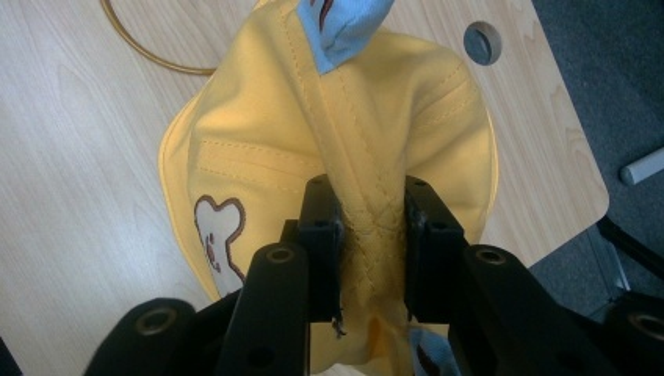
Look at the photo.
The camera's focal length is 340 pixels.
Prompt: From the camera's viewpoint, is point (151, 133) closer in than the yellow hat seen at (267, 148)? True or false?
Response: False

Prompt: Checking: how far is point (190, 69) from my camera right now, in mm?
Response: Around 298 millimetres

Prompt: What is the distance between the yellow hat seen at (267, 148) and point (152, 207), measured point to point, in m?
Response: Around 0.222 metres

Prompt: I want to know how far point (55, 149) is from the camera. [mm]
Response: Around 273 millimetres

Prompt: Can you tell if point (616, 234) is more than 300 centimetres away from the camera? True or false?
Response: False

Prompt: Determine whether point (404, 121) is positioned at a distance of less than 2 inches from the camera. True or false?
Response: False

